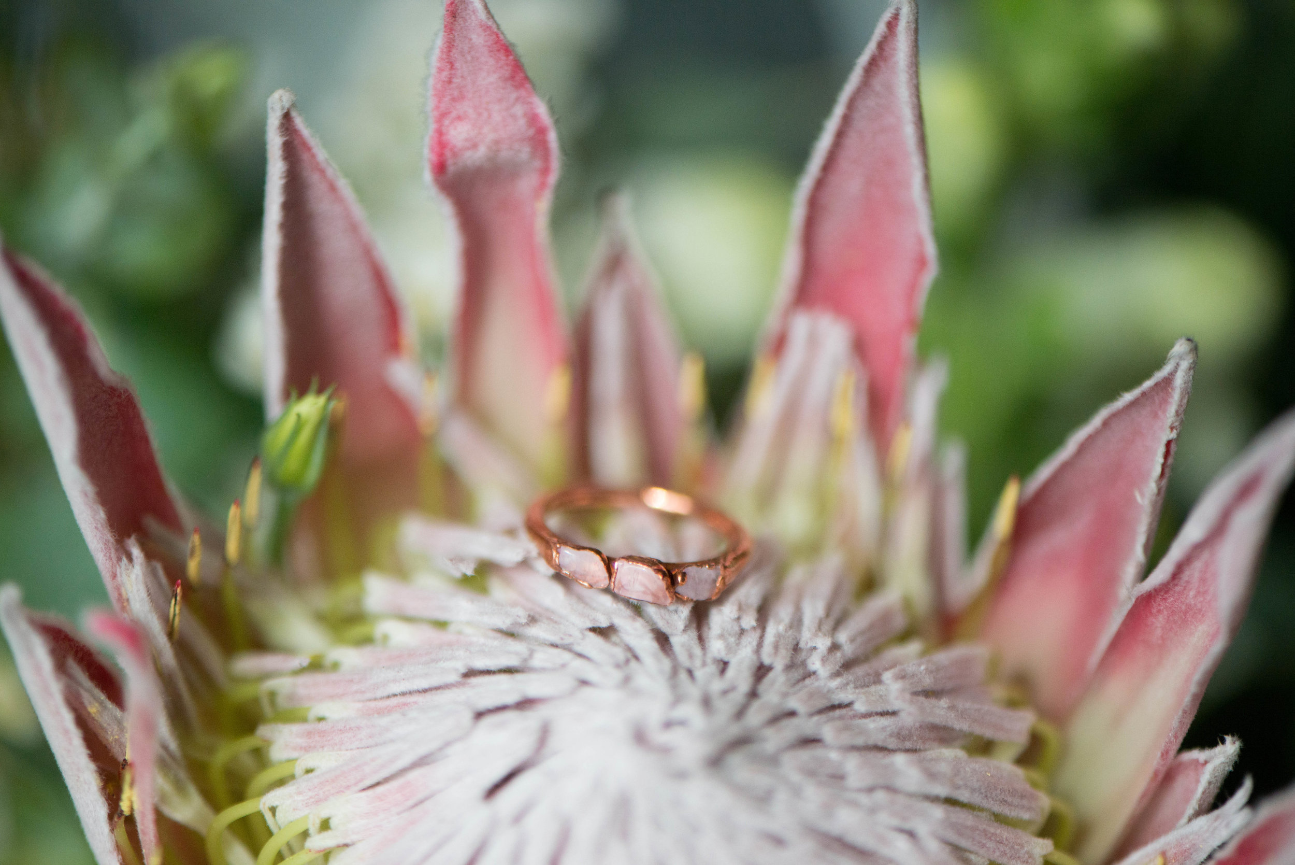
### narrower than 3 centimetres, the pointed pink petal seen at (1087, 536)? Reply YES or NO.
YES

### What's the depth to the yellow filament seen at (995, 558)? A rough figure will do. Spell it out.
Nineteen centimetres

